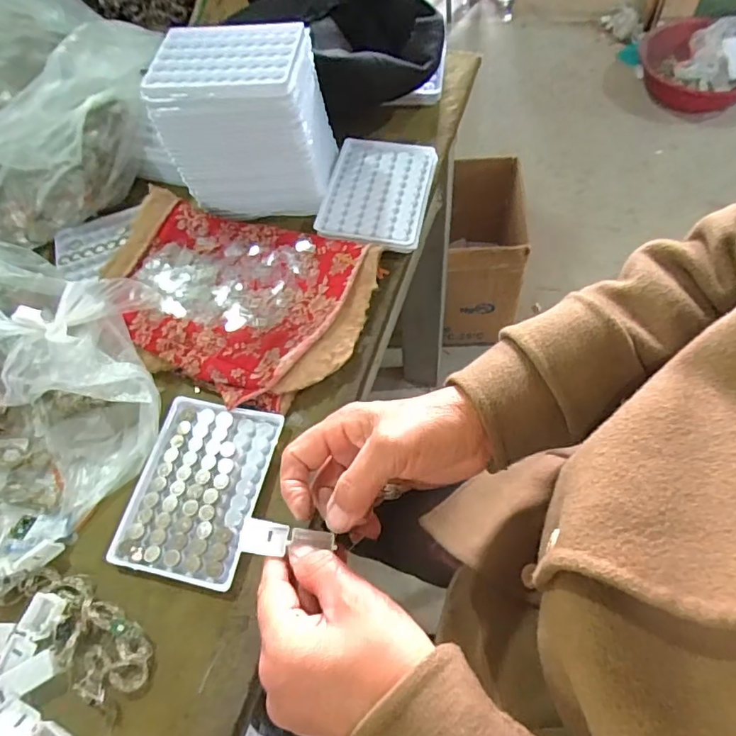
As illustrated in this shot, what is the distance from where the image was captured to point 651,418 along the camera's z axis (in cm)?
25.0

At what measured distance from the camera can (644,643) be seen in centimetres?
20.9

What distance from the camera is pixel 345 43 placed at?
1.872 ft

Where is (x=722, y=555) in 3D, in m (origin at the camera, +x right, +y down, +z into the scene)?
(0.134, 0.071, 0.196)

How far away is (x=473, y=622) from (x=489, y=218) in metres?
1.040

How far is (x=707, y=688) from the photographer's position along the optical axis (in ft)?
0.634

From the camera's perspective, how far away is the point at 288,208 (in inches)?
19.94

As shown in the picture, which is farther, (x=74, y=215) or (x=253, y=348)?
(x=74, y=215)

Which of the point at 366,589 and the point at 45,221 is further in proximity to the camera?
the point at 45,221

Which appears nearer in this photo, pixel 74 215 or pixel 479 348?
pixel 74 215

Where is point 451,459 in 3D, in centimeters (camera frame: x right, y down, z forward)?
(4.7, 5.2, 29.6)

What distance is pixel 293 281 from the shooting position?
0.455 metres

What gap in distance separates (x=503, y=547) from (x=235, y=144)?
386 millimetres

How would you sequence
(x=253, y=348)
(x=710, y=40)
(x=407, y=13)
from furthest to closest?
(x=710, y=40)
(x=407, y=13)
(x=253, y=348)

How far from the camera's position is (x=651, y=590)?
0.651 ft

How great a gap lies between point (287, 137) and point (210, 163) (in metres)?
0.079

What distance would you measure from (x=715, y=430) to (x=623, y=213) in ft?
4.456

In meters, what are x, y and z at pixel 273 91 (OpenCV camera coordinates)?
(-0.073, -0.213, 0.402)

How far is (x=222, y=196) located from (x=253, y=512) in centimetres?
29.8

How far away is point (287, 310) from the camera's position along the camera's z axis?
44.3cm

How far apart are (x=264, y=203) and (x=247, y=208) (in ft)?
0.062

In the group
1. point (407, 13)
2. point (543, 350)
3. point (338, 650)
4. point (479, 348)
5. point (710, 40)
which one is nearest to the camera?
point (338, 650)

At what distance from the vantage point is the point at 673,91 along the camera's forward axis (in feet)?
5.001
